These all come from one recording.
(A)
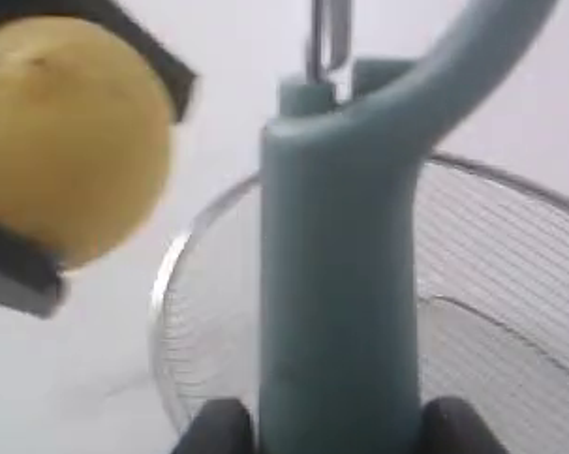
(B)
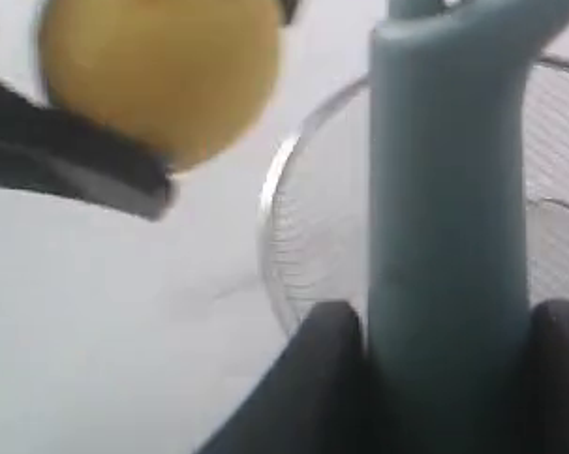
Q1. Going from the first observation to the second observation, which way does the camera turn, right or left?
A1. Left.

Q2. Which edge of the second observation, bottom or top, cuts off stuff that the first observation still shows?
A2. Top.

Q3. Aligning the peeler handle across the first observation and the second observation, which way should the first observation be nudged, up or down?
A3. Up.

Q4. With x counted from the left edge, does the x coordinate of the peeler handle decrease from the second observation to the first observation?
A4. Yes.

